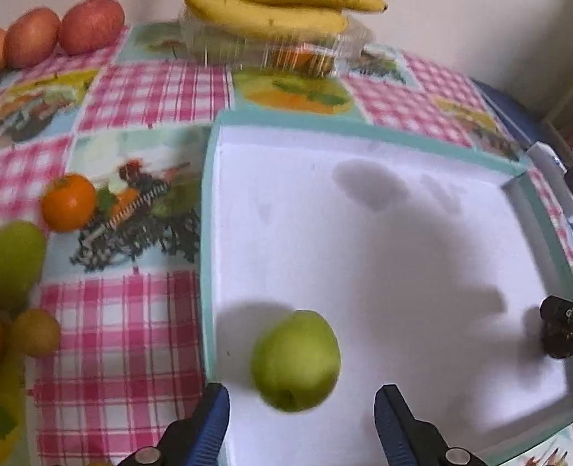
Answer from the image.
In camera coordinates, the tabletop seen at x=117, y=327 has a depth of 15.2 centimetres.
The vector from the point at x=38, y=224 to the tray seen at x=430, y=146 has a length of 29.1 centimetres.
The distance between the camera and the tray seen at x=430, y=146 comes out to 25.3 centimetres.
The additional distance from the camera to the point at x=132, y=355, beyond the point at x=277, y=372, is 2.6 centimetres.
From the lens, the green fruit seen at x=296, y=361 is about 12.1 centimetres away.
